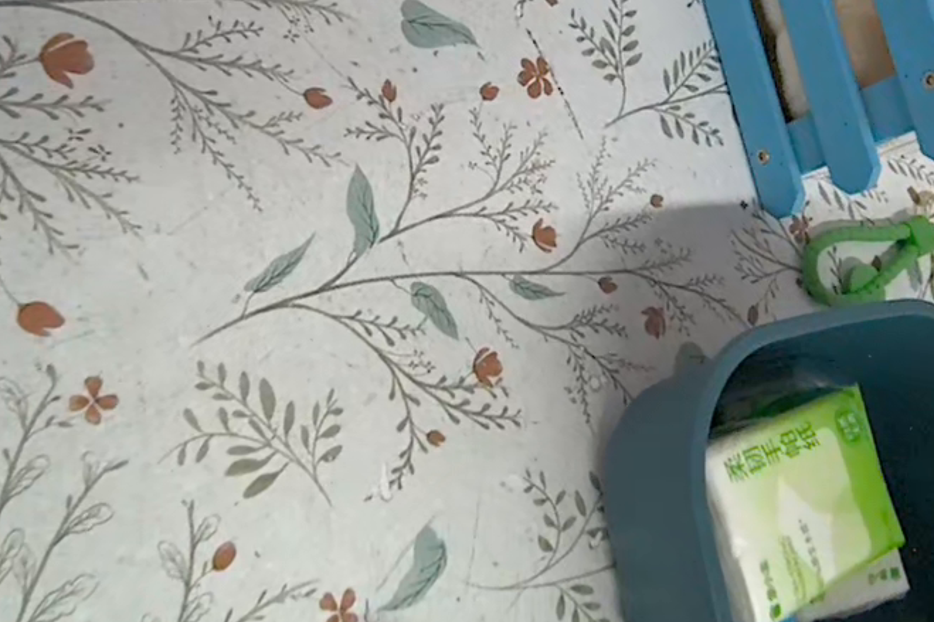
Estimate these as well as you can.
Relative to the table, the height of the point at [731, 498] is 2.4 in.
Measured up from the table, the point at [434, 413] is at 0.0 in.
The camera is 11.6 in above the table.
